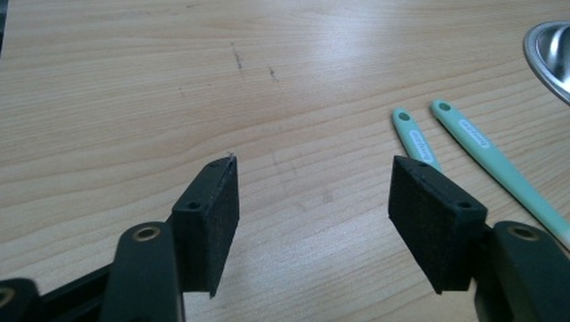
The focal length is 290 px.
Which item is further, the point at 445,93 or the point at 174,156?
the point at 445,93

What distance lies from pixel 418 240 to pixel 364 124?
0.118 metres

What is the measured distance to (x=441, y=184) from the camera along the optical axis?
0.268 feet

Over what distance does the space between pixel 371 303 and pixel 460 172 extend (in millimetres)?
101

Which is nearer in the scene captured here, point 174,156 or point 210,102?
point 174,156

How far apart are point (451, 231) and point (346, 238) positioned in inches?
3.28

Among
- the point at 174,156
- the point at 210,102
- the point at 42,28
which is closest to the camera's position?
the point at 174,156

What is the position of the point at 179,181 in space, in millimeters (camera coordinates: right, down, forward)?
(-57, 11, 158)

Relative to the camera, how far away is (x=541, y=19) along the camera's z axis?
28.5 cm

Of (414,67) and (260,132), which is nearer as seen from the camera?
(260,132)

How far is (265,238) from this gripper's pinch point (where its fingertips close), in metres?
0.049

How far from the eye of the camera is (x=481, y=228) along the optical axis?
0.069 meters

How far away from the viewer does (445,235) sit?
0.237 ft

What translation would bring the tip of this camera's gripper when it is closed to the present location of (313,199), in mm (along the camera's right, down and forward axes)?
(6, 13, 46)

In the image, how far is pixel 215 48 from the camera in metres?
0.217

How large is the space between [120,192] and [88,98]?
2.90 inches

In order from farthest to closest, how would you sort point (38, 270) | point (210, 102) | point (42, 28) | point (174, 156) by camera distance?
point (42, 28) > point (210, 102) > point (174, 156) > point (38, 270)

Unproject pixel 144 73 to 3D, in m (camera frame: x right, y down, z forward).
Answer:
(-0.096, -0.060, 0.197)

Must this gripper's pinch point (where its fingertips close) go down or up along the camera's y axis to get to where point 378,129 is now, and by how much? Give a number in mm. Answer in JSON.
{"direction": "up", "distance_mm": 28}

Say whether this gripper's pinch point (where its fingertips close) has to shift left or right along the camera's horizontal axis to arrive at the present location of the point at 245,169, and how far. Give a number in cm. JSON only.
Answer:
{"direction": "left", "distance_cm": 3.2}

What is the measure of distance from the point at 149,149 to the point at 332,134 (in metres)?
0.110

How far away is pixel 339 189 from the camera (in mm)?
164

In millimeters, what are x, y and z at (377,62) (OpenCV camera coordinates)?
(71, -77, 227)

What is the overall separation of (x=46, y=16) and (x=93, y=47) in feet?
0.173

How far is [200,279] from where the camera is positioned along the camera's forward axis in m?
0.072

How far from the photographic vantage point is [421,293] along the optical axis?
0.139 metres

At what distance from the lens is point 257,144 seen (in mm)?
176
